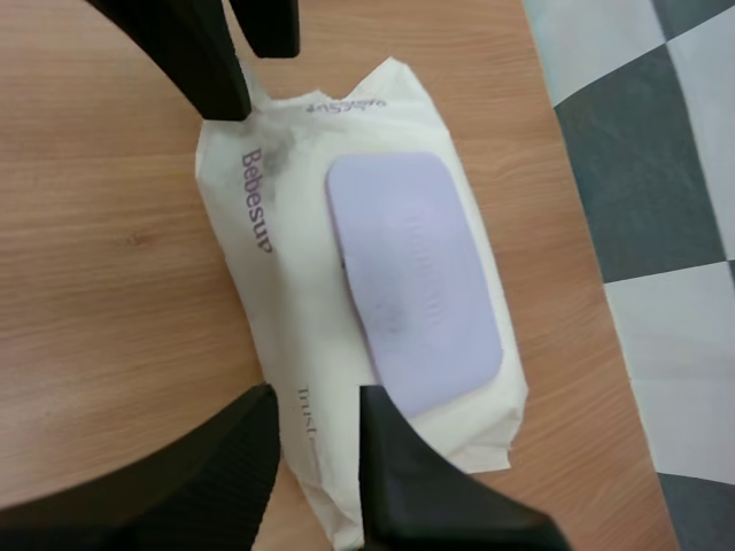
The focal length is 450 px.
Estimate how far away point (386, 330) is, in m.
0.181
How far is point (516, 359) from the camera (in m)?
0.224
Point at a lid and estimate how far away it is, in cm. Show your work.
Pixel: (414, 281)
Edges: (379, 156), (452, 399)
Apparent size = sqrt((452 - 379)^2 + (399 - 156)^2) = 254 px
Actual size ≈ 11.1 cm
Depth = focal length * actual size / apparent size = 450 * 11.1 / 254 = 19.7 cm
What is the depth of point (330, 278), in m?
0.180
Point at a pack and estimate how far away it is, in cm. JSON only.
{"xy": [281, 265], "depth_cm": 18.0}
